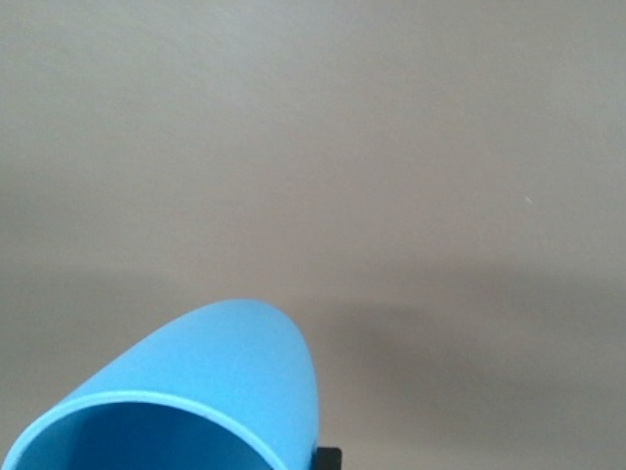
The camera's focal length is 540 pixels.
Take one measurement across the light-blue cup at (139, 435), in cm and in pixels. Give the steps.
Real size: about 8.0 cm
Opposite edges: (7, 455), (318, 409)
Apparent size = sqrt((318 - 7)^2 + (455 - 409)^2) = 314 px
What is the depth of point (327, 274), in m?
0.357
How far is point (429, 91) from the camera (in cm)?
32.7
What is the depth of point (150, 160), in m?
0.341
